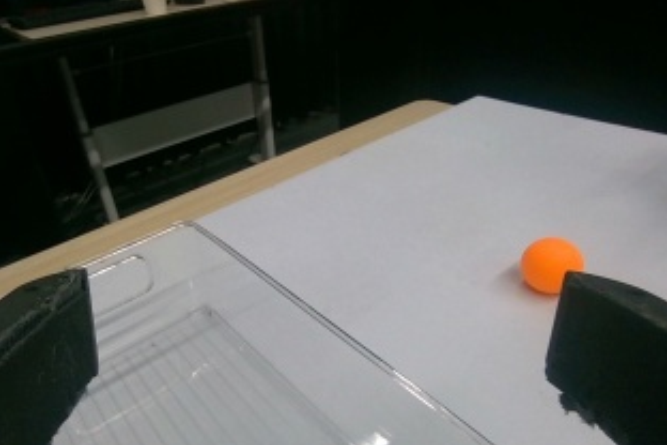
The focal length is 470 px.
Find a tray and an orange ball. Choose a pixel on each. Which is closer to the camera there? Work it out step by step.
Tray: at (244, 411), depth: about 28.4 cm
Orange ball: at (552, 257), depth: about 32.4 cm
Comparison: 28.4 < 32.4
Closer: tray
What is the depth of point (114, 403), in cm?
29.7
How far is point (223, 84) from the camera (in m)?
1.863
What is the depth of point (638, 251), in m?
0.379
